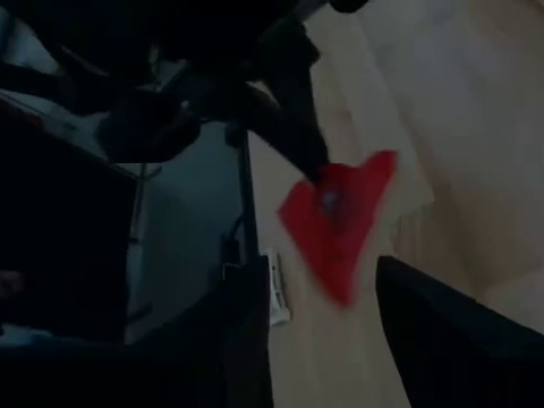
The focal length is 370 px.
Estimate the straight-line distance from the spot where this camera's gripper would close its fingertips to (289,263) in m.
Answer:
0.270

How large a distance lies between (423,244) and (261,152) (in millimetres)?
255

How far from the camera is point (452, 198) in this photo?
0.929 feet

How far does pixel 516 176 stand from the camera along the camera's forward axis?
257 mm

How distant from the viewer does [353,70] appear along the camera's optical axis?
1.368 ft

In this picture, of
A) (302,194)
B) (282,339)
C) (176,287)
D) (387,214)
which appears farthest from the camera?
(176,287)

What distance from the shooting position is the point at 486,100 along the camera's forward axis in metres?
0.293

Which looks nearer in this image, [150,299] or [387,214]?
[387,214]

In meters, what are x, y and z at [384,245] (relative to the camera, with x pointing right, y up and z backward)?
(0.096, -0.035, -0.309)

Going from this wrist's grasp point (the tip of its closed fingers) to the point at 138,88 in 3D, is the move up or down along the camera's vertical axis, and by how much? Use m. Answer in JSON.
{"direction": "up", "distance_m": 0.084}

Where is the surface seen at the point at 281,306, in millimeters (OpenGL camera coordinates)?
(9, -97, -350)

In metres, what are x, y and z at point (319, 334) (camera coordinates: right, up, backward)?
(0.041, -0.115, -0.321)

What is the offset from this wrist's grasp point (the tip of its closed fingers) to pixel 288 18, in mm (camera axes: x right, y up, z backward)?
(-8, 112, -76)

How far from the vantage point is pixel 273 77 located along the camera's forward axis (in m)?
0.190

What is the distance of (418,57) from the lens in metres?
0.358

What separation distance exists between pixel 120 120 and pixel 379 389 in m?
0.253

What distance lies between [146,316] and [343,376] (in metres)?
1.988

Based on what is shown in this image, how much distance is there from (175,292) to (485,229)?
189.4 centimetres

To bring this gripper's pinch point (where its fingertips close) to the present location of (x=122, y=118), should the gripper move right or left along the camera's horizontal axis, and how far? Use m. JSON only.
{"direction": "left", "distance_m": 0.099}

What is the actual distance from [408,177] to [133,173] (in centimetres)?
276.0

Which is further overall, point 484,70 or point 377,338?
point 484,70

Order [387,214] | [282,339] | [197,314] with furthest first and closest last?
[282,339], [387,214], [197,314]

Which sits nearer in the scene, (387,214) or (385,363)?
(385,363)

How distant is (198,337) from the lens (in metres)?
0.060

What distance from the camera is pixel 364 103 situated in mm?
385

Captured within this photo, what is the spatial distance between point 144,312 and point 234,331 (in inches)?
88.01

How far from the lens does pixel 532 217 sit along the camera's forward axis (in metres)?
0.240
